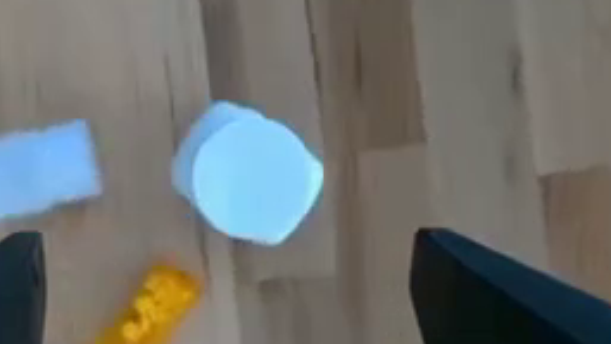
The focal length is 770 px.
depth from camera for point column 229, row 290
335 mm
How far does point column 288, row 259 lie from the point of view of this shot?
338 mm
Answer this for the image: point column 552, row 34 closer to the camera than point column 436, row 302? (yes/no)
no
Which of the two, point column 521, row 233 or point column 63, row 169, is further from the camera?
point column 521, row 233
